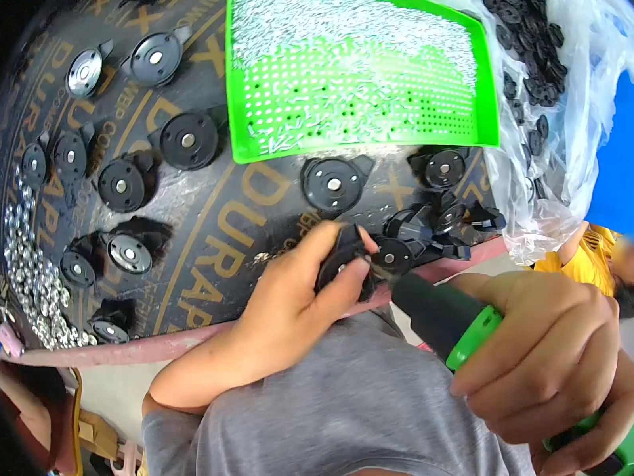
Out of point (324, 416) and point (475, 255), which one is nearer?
point (324, 416)

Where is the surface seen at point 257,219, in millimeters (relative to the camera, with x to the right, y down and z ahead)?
(-48, -15, 193)

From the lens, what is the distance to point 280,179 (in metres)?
0.187

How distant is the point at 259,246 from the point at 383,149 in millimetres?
136

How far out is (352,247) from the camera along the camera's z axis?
16.3cm

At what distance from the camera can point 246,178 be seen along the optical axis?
179 mm

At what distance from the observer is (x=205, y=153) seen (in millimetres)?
152

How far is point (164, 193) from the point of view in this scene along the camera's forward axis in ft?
0.537

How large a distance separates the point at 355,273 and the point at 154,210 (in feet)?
0.540

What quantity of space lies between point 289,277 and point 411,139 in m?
0.155

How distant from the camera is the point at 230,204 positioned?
7.19 inches

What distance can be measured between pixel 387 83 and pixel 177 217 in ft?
0.663

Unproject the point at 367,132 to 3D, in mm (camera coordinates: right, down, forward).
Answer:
(39, -83, 177)

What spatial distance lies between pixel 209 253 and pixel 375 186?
0.505ft

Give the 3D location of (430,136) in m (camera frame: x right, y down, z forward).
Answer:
(0.103, -0.095, 0.194)

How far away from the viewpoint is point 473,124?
200 millimetres

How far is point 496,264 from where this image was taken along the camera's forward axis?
0.896 ft

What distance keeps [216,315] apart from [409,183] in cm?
22.1

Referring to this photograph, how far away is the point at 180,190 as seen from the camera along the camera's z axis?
0.167 meters
